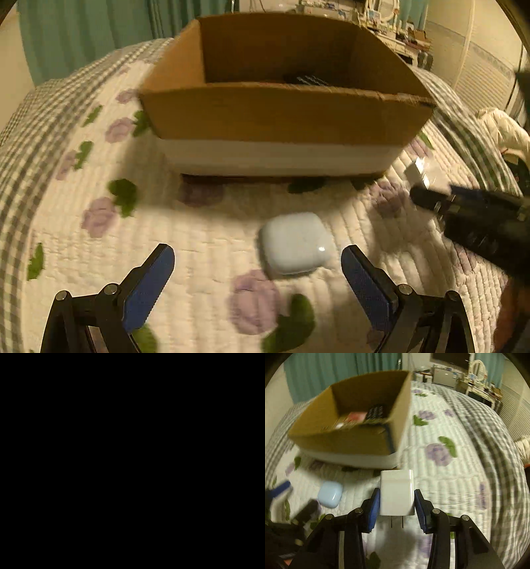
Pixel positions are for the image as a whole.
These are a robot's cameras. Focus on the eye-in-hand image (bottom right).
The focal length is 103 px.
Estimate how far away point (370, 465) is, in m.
0.147
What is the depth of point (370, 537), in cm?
11.6
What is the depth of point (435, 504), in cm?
12.7
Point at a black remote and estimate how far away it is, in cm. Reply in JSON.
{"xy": [376, 411], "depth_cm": 19.4}
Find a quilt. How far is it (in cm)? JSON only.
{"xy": [455, 469], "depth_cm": 14.6}
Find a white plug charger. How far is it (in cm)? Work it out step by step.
Location: (396, 494)
Edges: (395, 469), (397, 515)
Span in the image = √((397 − 395)² + (515 − 469)²) = 46 px
Actual span ≈ 5.0 cm
Depth = focal length × actual span ÷ span in the image = 103 × 5.0 ÷ 46 = 11.2 cm
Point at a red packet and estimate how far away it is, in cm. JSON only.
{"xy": [357, 417], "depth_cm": 22.5}
